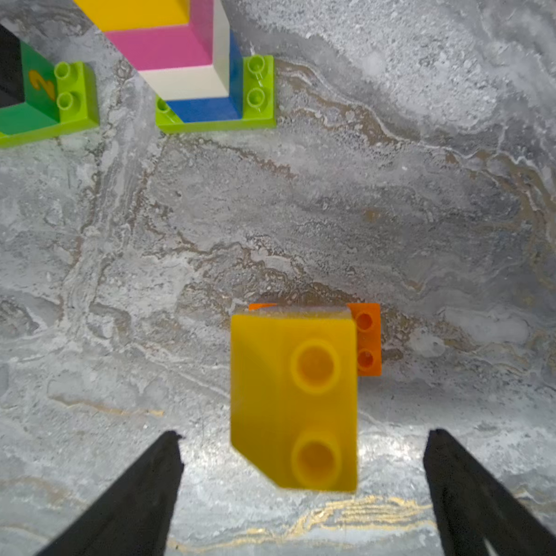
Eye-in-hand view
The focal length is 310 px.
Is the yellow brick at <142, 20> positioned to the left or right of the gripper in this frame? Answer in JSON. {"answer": "left"}
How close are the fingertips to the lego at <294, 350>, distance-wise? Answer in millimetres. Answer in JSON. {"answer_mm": 50}
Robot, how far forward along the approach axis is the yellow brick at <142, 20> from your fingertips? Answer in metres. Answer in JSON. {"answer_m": 0.061}
